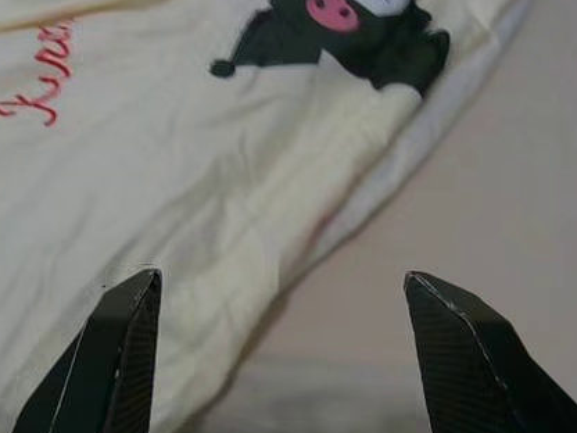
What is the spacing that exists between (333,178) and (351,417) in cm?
13.2

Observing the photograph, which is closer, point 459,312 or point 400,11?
point 459,312

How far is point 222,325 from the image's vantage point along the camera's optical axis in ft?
0.964

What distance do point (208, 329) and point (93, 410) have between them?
8.80 inches

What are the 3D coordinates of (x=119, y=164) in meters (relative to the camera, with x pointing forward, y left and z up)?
(0.327, 0.098, 0.030)

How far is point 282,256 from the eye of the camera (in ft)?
1.019

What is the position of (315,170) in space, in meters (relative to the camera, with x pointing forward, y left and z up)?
(0.342, -0.016, 0.027)

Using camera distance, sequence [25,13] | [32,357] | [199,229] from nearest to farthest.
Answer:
[32,357] → [199,229] → [25,13]

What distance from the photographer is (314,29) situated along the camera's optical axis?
16.11 inches

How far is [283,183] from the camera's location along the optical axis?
33.7 cm

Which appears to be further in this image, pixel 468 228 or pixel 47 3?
pixel 47 3

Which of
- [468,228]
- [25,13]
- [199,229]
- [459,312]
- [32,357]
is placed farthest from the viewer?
[25,13]

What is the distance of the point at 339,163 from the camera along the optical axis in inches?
13.63

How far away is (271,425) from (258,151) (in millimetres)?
155

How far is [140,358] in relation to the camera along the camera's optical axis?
0.092 m

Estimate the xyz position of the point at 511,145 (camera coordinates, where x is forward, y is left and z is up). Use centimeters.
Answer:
(39.9, -14.9, 4.7)

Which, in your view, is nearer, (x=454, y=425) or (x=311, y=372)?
(x=454, y=425)

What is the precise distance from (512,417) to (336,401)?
0.237 m

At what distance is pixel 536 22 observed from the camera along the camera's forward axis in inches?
18.64

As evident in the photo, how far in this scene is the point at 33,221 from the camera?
30.5 cm

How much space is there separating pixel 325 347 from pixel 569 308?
138mm

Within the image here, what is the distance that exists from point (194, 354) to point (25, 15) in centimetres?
29.5

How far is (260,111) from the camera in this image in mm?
359
